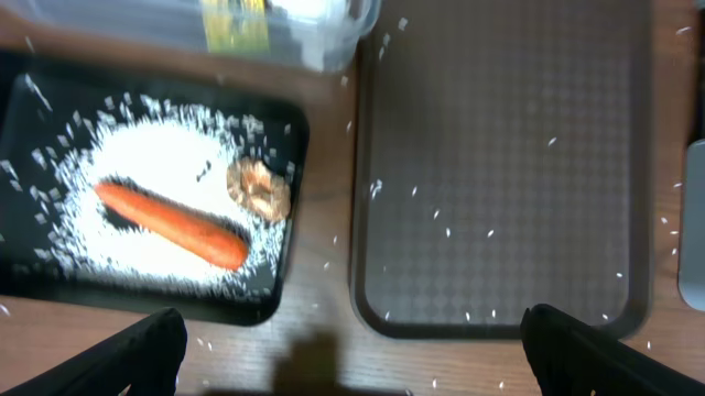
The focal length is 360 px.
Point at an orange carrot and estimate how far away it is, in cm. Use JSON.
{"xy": [212, 242], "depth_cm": 29.1}
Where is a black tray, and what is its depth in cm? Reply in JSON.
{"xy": [500, 76], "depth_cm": 35.5}
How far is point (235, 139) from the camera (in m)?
0.322
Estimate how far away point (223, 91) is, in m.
0.323
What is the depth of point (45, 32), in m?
0.312
